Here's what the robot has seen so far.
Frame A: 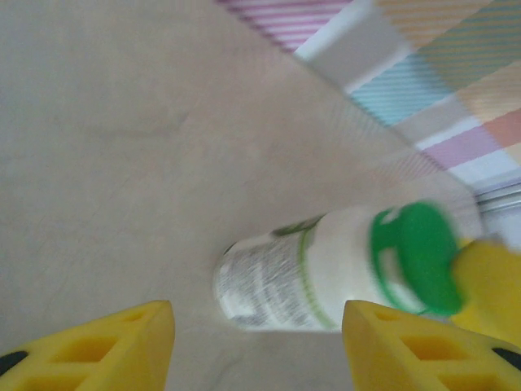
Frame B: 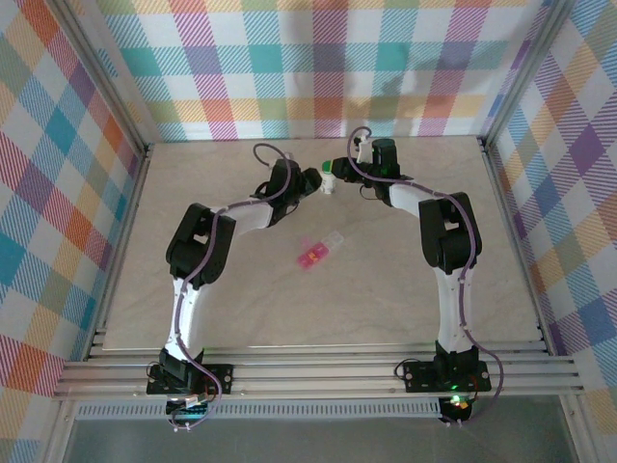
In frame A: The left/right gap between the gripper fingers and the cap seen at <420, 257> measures 5.1 cm to the right.
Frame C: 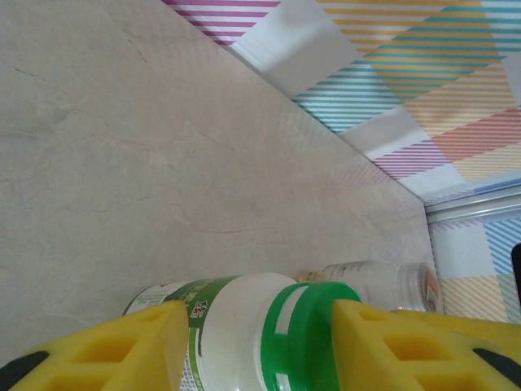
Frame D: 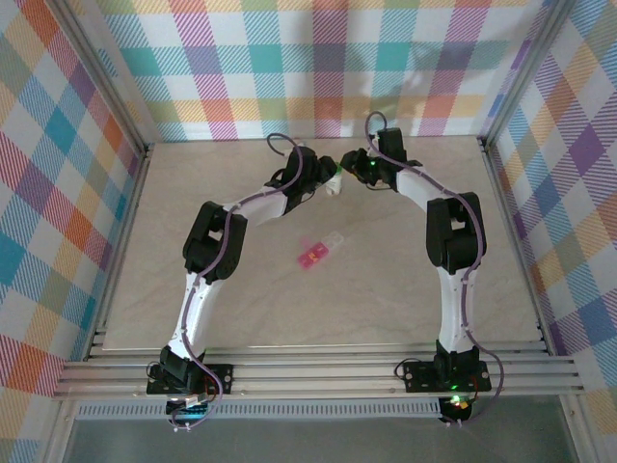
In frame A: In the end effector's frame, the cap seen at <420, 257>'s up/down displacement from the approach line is 1.1 cm up.
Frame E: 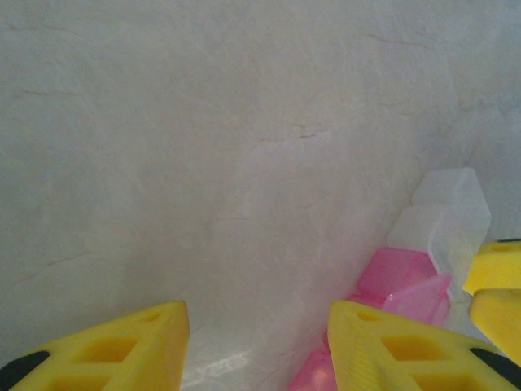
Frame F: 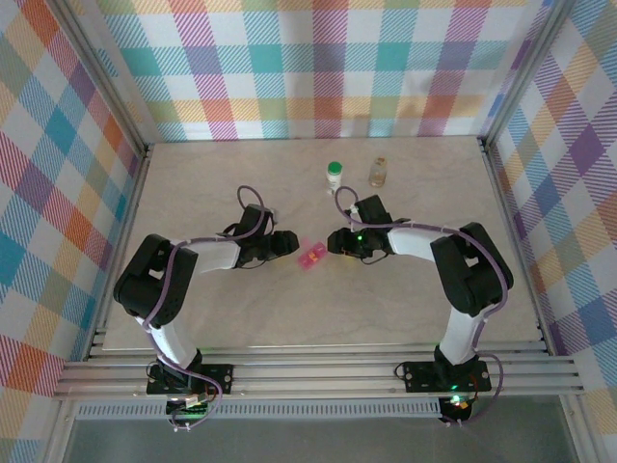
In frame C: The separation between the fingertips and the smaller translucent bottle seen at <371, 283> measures 14.4 cm.
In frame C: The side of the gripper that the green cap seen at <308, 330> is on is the right.
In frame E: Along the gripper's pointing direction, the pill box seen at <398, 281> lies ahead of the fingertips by 3.4 cm.
